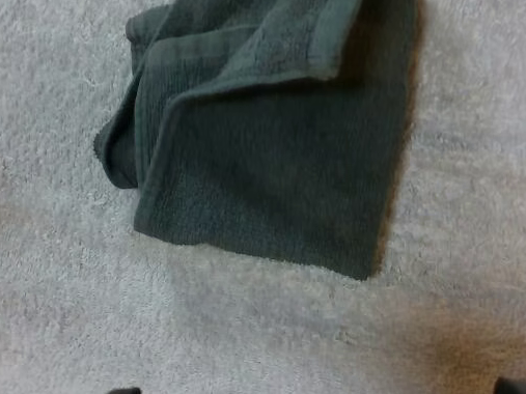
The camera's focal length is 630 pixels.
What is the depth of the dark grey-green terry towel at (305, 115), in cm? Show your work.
True size ≈ 14.5 cm
Edges: (132, 82), (402, 134)
Apparent size = √((402 - 132)² + (134 - 82)²) = 275 px
Distance = focal length × true size / apparent size = 630 × 14.5 / 275 = 33.2 cm
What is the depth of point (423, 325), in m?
0.290
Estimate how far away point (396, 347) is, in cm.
29.3
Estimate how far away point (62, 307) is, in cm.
35.4
